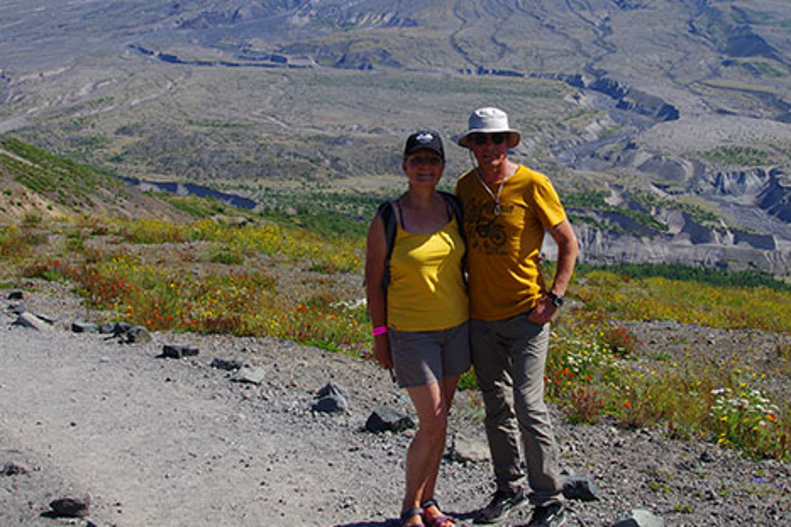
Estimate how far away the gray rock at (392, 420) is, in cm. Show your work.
Edge pixels: (363, 425), (414, 424)
Real size ≈ 35.3 cm
Size in the image = √((414 − 363)² + (425 − 424)²) = 51 px
Focal length ≈ 870 px
Depth = focal length × real size ÷ size in the image = 870 × 35.3 ÷ 51 = 602.2 cm
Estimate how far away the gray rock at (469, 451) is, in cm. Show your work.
Edge pixels: (448, 450), (490, 456)
Real size ≈ 27.8 cm
Size in the image = √((490 − 448)² + (456 − 450)²) = 42 px
Depth = focal length × real size ÷ size in the image = 870 × 27.8 ÷ 42 = 575.9 cm
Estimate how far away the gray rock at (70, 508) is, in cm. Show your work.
Edge pixels: (47, 507), (89, 507)
Real size ≈ 21.1 cm
Size in the image = 89 − 47 = 42 px
Depth = focal length × real size ÷ size in the image = 870 × 21.1 ÷ 42 = 437.1 cm
